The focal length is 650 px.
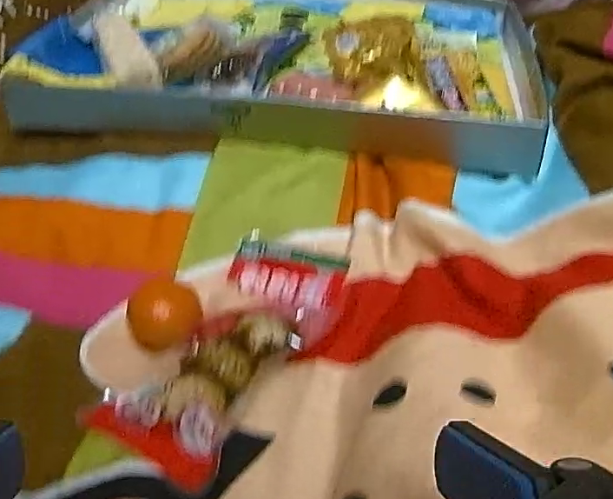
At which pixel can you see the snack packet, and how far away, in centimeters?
[217, 355], 26.5 centimeters

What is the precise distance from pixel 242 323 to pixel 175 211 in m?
0.092

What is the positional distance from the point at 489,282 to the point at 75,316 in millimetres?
200

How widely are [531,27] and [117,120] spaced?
308mm

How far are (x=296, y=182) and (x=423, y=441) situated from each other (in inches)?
7.25

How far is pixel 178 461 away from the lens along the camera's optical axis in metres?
0.227

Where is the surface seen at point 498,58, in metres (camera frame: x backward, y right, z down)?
(-0.481, 0.154, -0.150)

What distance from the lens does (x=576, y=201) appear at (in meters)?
0.315

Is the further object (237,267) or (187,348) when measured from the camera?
(237,267)

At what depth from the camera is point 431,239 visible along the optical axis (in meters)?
0.314

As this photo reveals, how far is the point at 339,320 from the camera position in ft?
0.980

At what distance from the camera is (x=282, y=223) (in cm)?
34.0

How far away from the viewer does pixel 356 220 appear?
33.4 centimetres

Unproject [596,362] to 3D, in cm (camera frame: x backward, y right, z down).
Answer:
(-21.8, 10.8, 4.0)

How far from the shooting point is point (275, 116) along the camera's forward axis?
1.177 ft

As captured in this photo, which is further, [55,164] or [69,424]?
[55,164]

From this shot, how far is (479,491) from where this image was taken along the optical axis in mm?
109

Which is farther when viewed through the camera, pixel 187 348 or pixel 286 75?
pixel 286 75
